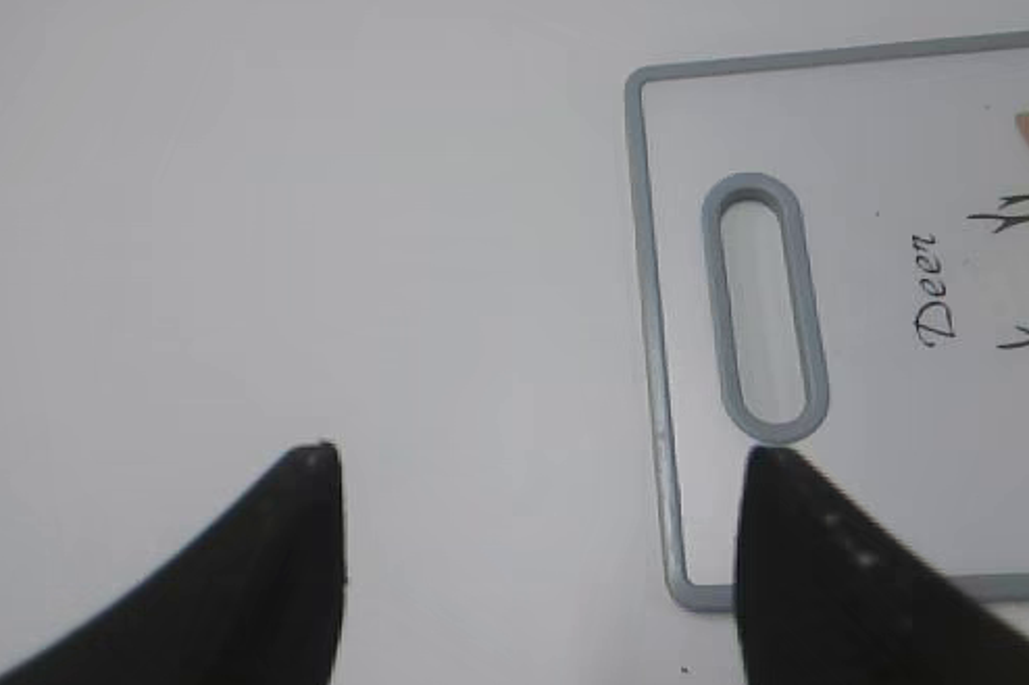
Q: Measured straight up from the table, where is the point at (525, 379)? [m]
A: around 0.000 m
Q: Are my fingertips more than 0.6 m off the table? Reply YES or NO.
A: NO
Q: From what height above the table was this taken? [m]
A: around 0.402 m
